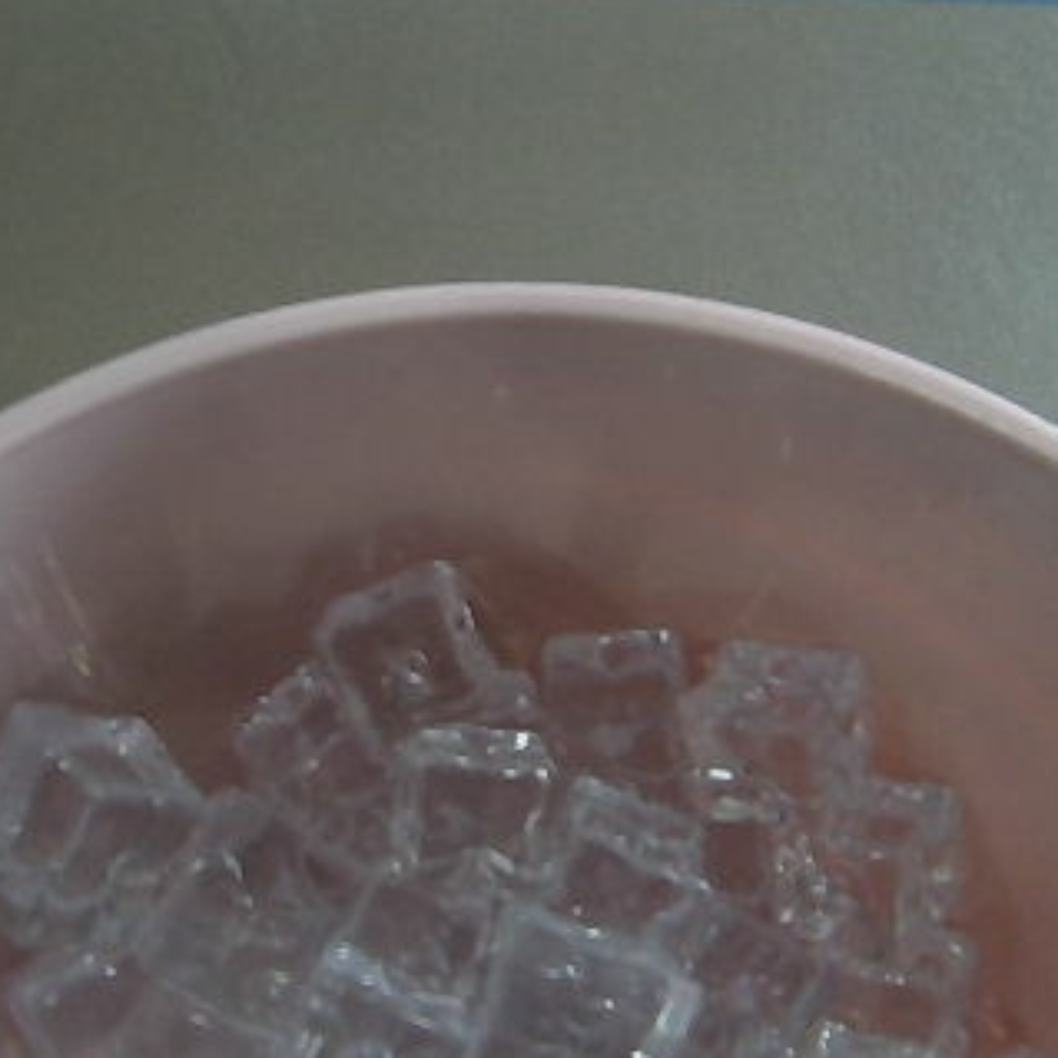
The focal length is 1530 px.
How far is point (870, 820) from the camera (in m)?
0.20
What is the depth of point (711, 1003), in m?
0.19
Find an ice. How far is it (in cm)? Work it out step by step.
Pixel: (67, 830)
Endpoints: (7, 929), (132, 718)
Size in pixels = √((132 − 7)² + (929 − 718)²) = 245 px
True size ≈ 3.1 cm
Distance = focal length × true size / size in pixels = 1530 × 3.1 / 245 = 19.4 cm
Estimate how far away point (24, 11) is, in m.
0.26
